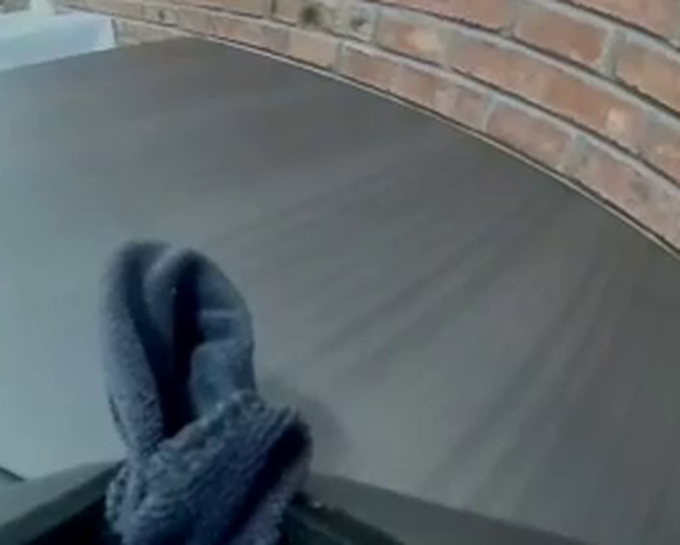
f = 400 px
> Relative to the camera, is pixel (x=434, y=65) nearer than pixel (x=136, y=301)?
no
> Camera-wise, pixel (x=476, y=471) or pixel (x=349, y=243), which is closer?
pixel (x=476, y=471)
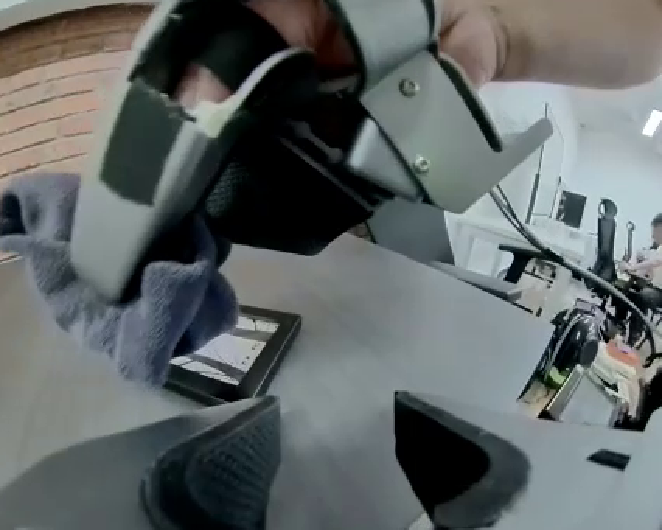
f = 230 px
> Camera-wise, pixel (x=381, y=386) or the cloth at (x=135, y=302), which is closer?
cloth at (x=135, y=302)
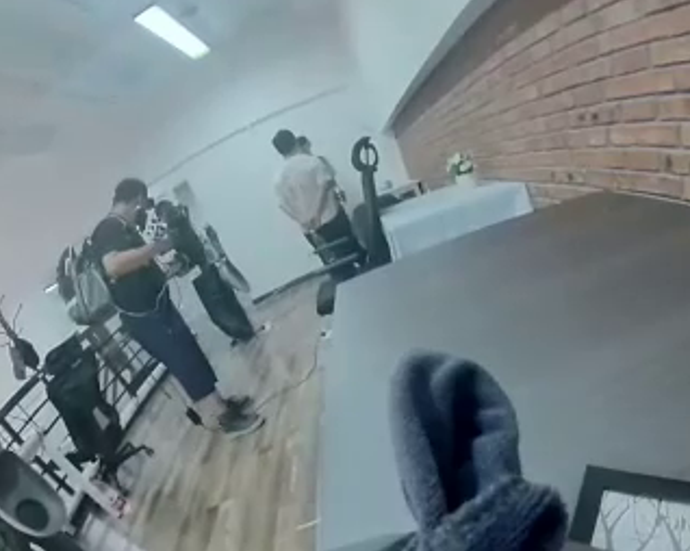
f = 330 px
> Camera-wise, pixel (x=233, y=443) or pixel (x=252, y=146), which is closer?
pixel (x=233, y=443)
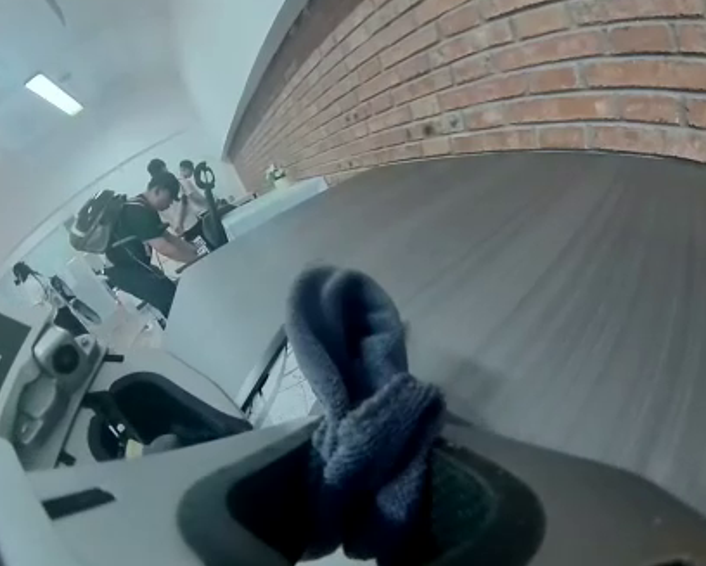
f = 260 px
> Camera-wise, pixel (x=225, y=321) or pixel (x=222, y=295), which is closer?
pixel (x=225, y=321)
